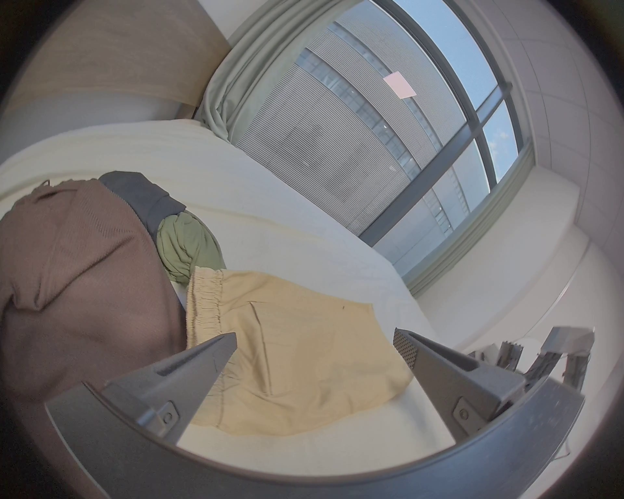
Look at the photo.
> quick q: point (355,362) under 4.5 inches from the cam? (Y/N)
N
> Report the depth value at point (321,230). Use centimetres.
Its depth is about 76.4 centimetres.
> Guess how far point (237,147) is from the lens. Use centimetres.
The depth is 96.7 centimetres.
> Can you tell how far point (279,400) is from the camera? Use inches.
Approximately 5.1 inches.
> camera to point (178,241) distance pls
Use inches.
Roughly 7.3 inches from the viewpoint.
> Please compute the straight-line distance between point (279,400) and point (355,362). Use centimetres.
About 19.3 centimetres, straight-line.
